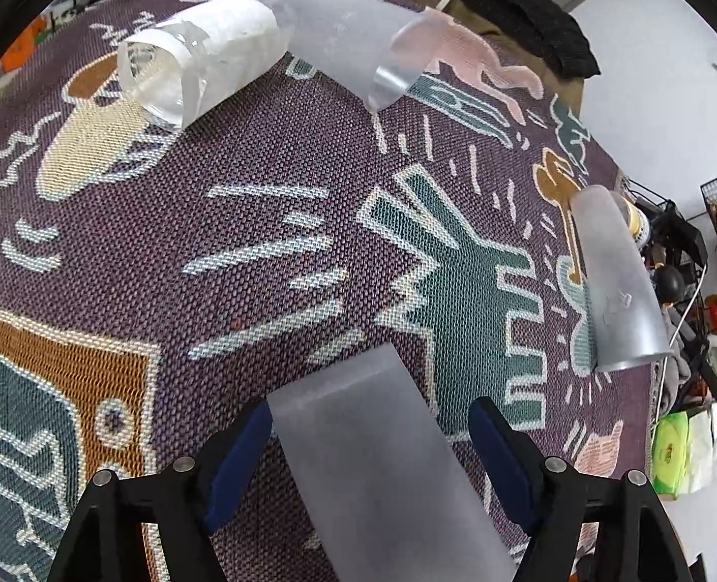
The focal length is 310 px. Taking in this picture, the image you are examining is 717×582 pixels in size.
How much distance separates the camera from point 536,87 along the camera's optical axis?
31.7 centimetres

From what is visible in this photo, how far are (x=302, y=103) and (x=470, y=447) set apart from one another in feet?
0.805

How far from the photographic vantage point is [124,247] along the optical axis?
0.395ft

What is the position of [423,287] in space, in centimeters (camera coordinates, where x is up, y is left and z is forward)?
(0.2, -3.7, 17.6)

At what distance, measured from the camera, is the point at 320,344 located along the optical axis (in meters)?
0.145

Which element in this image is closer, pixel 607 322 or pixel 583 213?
pixel 607 322

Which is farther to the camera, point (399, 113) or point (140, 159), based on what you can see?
point (399, 113)

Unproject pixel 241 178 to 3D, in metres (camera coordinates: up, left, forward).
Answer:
(0.061, 0.063, 0.153)

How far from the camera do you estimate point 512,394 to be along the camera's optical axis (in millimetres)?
182

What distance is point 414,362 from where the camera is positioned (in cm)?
16.1

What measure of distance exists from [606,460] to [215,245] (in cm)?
38.7

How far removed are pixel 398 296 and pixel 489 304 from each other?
0.228 ft

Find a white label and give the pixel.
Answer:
[198,60]

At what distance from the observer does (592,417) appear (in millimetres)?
214

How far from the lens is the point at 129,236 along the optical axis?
123 millimetres

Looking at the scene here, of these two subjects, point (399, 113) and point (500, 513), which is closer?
point (500, 513)

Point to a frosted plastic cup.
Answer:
[381,451]

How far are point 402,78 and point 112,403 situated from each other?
273 millimetres

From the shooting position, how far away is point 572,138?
355mm
